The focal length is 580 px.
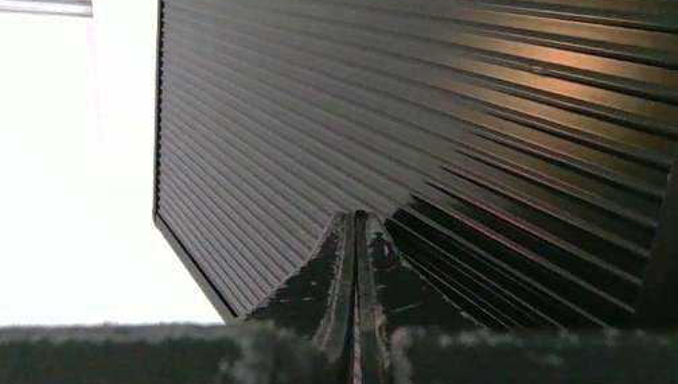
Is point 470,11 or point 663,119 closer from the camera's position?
point 663,119

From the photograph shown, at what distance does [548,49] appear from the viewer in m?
0.102

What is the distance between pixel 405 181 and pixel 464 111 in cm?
2.6

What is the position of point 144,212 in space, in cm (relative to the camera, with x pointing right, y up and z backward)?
(-20.7, -2.1, -62.7)

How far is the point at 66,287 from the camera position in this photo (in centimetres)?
83.6

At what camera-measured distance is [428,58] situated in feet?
0.425

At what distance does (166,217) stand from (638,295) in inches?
10.36

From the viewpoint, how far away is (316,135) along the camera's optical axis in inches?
6.88

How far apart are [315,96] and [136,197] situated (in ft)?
1.735

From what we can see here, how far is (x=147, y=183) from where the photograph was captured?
0.603m

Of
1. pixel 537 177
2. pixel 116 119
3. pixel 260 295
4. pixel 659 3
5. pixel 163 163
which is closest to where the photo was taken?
pixel 659 3

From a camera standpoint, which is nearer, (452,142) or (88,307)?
(452,142)

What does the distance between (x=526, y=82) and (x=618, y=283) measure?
3.9cm

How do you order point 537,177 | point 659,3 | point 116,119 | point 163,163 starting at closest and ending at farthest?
1. point 659,3
2. point 537,177
3. point 163,163
4. point 116,119

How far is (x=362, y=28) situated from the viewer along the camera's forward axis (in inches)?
5.94

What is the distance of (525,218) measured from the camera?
0.360 feet

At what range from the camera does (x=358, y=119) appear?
15.5cm

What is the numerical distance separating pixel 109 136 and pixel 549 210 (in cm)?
74.2

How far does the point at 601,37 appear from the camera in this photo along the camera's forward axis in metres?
0.092

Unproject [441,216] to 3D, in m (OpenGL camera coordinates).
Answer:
(0.023, -0.005, -0.129)

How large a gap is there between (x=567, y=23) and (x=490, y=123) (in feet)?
0.083

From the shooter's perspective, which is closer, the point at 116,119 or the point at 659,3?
the point at 659,3

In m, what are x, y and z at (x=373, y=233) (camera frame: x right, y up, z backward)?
(0.007, -0.009, -0.122)
